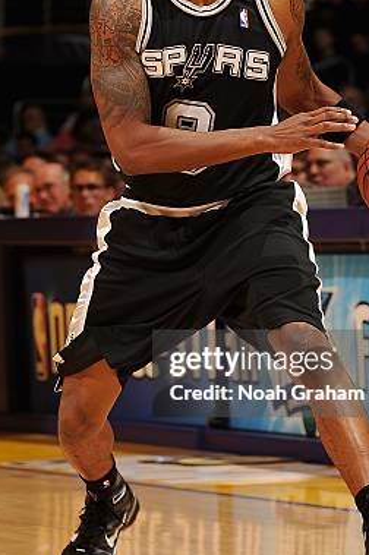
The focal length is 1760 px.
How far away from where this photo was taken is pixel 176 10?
5522mm

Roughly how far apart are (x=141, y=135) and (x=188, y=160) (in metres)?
0.19

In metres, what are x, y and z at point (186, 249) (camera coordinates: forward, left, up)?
(5.49, -0.01, 0.09)

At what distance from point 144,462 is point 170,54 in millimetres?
3881

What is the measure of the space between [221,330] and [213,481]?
3.22ft

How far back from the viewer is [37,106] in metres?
17.8

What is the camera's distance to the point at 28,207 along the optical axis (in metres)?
11.3

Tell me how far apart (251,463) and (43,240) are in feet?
7.03

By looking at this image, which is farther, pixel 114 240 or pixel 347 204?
pixel 347 204

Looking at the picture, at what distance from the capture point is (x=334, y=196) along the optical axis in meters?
9.66

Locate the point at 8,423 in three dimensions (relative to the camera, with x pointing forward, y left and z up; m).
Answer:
(10.61, 1.06, -0.88)

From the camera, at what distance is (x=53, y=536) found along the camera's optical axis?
21.9 ft

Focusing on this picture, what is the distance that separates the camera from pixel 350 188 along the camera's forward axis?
31.9ft

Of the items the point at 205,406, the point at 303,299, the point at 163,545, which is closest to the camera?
the point at 303,299

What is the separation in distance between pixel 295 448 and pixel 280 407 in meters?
0.27

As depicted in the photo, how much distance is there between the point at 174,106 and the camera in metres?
5.49

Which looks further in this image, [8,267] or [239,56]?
[8,267]

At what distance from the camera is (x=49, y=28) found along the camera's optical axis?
62.9 feet

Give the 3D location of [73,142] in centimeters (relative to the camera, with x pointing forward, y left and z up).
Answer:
(1635, 103, 125)

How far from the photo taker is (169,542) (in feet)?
21.4

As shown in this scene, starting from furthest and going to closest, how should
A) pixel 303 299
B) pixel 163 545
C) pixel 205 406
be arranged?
pixel 205 406, pixel 163 545, pixel 303 299

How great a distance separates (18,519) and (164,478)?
4.44 feet
